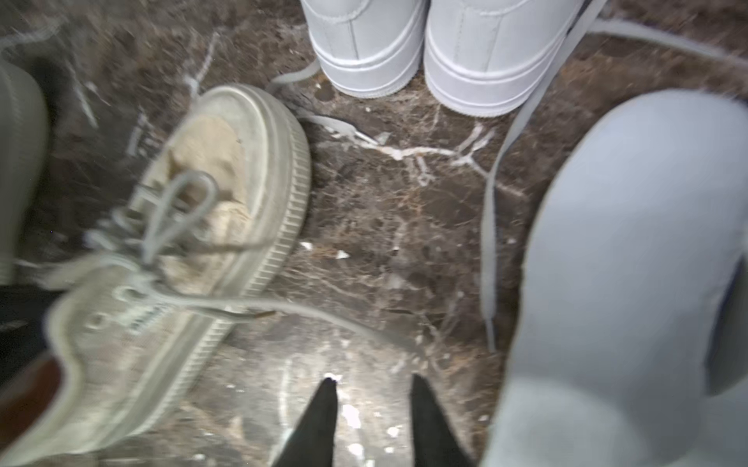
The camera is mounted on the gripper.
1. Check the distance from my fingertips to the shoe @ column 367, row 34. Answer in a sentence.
The shoe @ column 367, row 34 is located 16.2 centimetres from the end effector's fingertips.
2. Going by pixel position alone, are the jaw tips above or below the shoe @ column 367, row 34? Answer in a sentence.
In the frame, the jaw tips are below the shoe @ column 367, row 34.
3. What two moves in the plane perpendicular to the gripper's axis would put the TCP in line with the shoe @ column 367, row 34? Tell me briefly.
Shift 0.3 centimetres to the left and 11.7 centimetres up.
